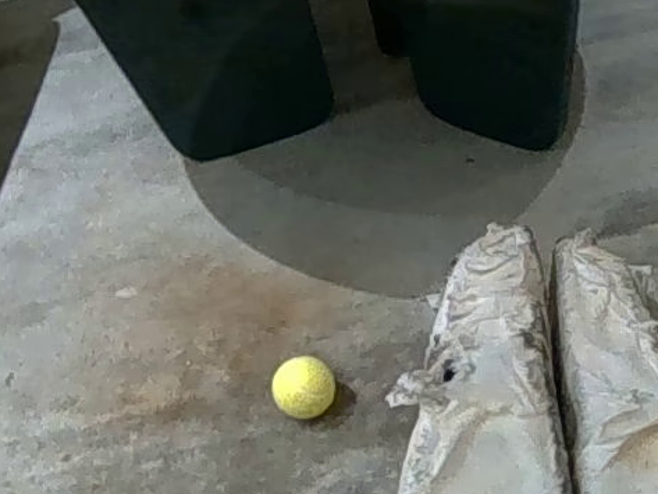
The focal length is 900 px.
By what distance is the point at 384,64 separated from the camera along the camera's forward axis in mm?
1480

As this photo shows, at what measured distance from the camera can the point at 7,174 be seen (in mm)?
1491

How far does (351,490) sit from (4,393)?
1.531ft

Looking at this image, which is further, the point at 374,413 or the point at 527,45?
the point at 527,45

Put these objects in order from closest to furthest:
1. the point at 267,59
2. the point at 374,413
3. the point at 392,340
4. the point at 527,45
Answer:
the point at 374,413
the point at 392,340
the point at 527,45
the point at 267,59

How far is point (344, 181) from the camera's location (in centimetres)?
127.3

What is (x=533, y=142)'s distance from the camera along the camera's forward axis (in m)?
1.213

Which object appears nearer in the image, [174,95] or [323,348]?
[323,348]

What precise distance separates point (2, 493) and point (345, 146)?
64.8 cm

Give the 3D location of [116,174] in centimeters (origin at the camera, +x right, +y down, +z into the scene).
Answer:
(-31.3, -10.5, 142.2)

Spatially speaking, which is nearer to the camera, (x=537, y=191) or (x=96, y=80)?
(x=537, y=191)

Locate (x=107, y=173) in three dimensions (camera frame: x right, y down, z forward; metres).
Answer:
(-0.326, -0.108, 1.427)

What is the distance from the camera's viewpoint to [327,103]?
137.6 centimetres

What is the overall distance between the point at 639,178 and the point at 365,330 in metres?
0.416

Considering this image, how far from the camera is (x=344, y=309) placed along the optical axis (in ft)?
3.558

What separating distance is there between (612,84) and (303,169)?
475mm

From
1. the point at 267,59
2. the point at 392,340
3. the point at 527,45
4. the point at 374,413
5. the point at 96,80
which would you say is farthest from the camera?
the point at 96,80

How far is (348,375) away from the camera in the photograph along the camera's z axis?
1.002 m

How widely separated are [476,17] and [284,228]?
371 mm

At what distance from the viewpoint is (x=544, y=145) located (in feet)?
3.977

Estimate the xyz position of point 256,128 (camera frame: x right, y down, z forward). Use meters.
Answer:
(-0.100, -0.170, 1.357)

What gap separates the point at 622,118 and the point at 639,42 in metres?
0.211

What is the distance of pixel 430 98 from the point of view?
4.315ft
